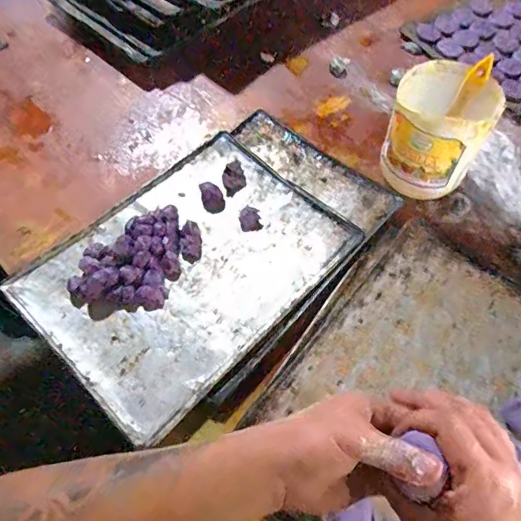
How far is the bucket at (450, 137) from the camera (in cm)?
70.7
